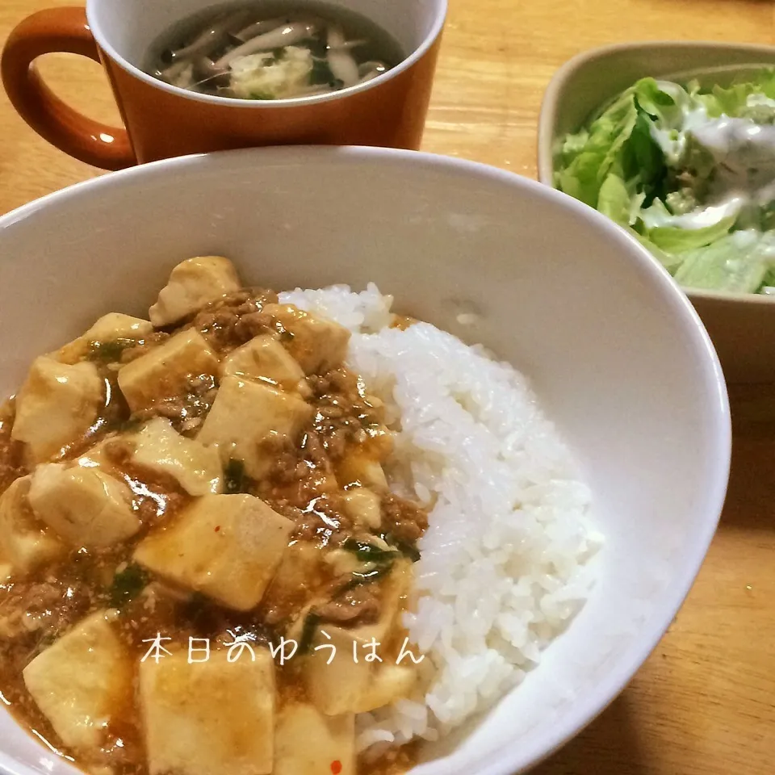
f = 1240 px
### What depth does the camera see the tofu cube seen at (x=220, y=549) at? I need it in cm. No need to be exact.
About 24cm.

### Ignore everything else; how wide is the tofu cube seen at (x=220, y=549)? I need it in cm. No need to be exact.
Approximately 2cm.

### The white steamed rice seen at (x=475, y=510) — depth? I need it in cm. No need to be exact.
About 27cm.

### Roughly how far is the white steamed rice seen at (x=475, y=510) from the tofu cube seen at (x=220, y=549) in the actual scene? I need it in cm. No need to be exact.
Looks like 6cm.

